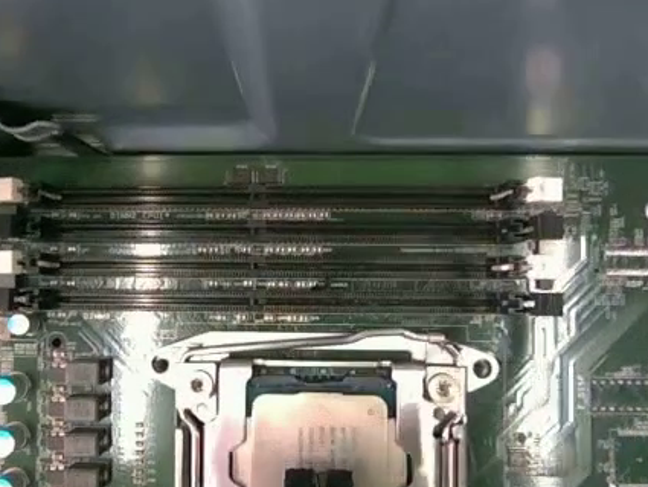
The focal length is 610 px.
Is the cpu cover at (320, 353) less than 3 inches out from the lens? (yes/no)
no
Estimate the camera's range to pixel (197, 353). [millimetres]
about 172 millimetres
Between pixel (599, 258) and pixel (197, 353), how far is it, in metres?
about 0.120 metres
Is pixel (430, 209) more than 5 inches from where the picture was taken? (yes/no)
yes
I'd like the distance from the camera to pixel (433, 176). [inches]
about 7.1 inches
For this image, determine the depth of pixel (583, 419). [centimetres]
about 17.9 centimetres
